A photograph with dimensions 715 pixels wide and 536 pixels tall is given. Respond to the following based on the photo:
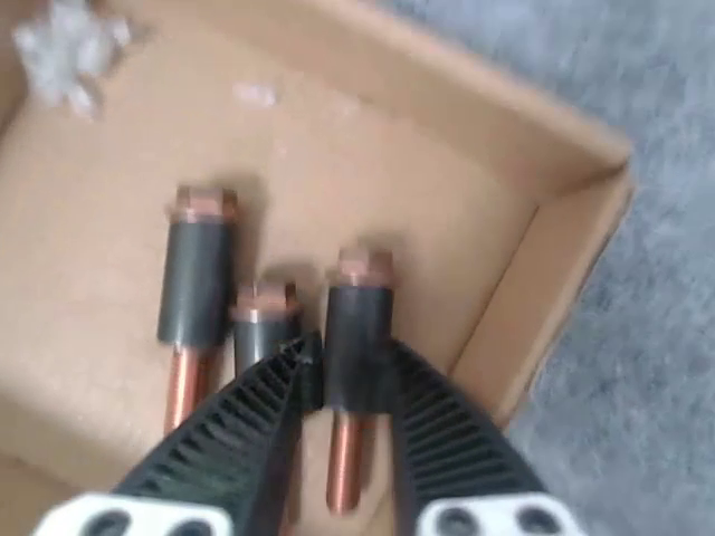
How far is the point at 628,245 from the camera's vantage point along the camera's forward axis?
0.518 feet

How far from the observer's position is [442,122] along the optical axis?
142 mm

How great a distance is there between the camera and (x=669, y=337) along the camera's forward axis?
0.16m

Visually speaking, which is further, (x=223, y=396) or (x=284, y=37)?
(x=284, y=37)

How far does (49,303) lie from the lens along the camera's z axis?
0.16 metres

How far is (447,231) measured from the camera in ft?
0.51

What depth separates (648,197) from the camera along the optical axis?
0.16 meters

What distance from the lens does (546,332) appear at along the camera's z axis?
11.5cm

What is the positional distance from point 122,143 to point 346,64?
0.244 ft

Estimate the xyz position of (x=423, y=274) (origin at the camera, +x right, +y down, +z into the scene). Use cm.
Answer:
(2.3, 0.4, 15.6)

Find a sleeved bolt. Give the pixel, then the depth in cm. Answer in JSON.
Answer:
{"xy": [355, 318], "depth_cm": 12.3}

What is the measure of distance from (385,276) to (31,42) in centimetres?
11.9

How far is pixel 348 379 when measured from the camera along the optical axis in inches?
4.83

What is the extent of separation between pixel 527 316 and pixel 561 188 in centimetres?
4.2

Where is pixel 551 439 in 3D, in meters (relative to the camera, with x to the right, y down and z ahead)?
(0.063, 0.055, 0.159)

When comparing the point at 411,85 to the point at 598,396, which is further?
the point at 598,396

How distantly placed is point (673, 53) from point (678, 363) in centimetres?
9.7

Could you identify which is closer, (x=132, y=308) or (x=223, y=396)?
(x=223, y=396)
